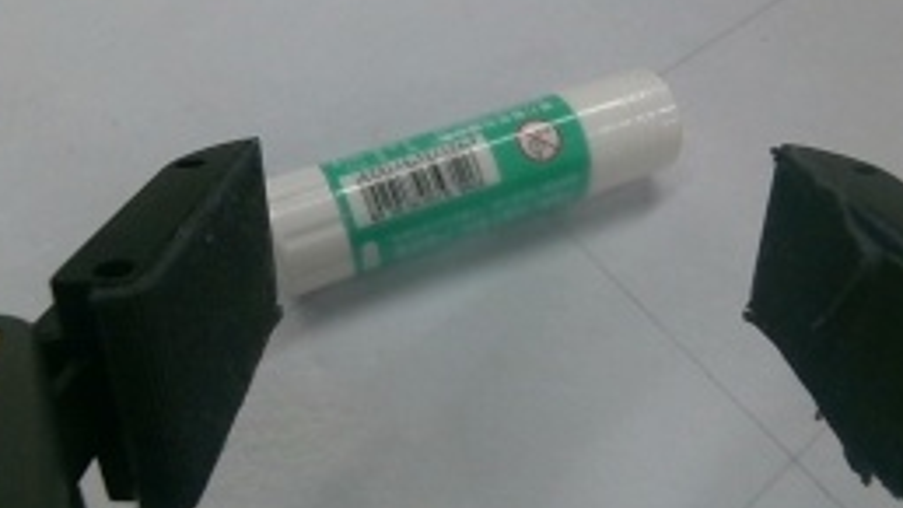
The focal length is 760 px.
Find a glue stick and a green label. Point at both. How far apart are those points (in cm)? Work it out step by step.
Glue stick: at (369, 208), depth ≈ 15.5 cm
Green label: at (488, 169), depth ≈ 16.2 cm
Offset in the image plane ≈ 2.6 cm
Depth offset = 16.2 - 15.5 = 0.7 cm
Distance = sqrt(offset in the image plane^2 + depth offset^2) = sqrt(2.6^2 + 0.7^2) = 2.7 cm
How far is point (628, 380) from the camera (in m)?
0.165
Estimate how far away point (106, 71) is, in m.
0.196
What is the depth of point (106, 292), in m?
0.073
